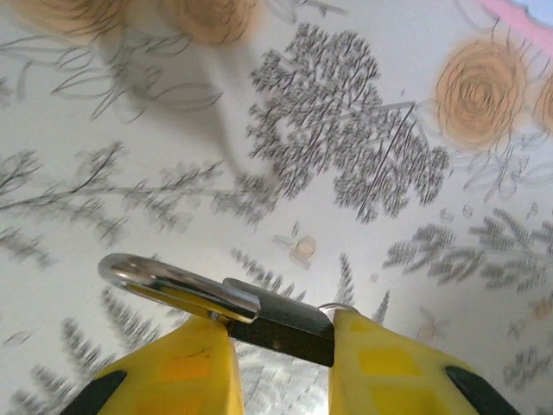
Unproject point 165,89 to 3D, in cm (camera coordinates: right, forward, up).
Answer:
(-3.7, 10.8, 3.8)

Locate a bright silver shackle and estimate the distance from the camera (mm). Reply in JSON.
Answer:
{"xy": [163, 278], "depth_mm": 70}

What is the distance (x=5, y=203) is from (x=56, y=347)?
53 millimetres

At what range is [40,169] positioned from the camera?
105 millimetres

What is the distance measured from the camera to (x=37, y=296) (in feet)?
0.37

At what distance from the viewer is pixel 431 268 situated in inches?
5.70

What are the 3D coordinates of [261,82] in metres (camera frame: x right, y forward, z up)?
(-0.006, 0.114, 0.042)

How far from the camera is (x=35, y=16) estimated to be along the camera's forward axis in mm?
97

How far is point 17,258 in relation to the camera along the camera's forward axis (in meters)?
0.11

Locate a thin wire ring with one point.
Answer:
(335, 306)

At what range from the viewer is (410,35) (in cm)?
12.0

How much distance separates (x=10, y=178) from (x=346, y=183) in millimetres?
112

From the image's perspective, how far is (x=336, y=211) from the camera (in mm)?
130

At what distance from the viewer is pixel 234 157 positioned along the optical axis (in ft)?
0.39

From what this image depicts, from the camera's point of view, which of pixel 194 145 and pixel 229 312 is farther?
pixel 194 145

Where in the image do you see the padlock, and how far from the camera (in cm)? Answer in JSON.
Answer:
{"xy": [278, 322], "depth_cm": 8.6}

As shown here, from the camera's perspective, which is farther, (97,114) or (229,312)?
(97,114)

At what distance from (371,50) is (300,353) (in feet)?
0.34

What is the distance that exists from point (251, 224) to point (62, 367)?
0.09 metres

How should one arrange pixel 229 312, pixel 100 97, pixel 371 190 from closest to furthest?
pixel 229 312 → pixel 100 97 → pixel 371 190
